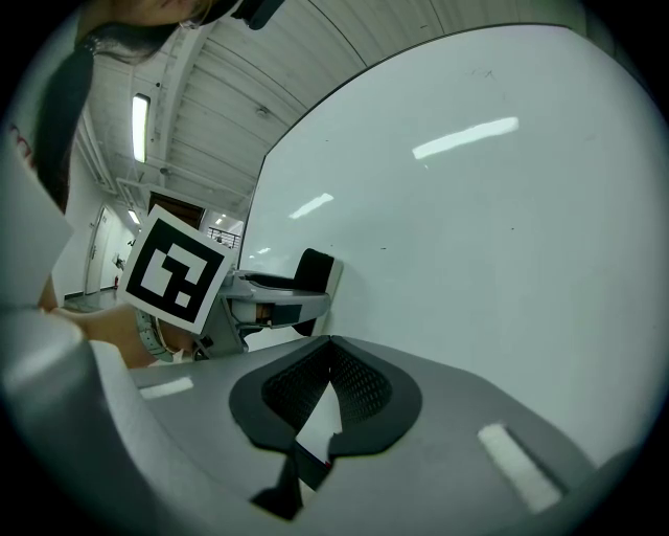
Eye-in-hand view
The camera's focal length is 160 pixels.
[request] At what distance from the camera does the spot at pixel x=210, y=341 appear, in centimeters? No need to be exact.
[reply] Approximately 9 centimeters.
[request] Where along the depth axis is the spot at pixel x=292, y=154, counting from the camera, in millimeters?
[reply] Depth: 350 millimeters.
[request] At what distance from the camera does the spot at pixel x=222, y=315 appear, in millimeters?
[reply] 96 millimeters.
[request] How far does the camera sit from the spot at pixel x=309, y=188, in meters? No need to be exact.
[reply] Close to 0.27 meters.
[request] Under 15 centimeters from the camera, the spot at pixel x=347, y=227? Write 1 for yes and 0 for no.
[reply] 0
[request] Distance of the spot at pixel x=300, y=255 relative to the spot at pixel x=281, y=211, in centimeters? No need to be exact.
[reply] Close to 13 centimeters.
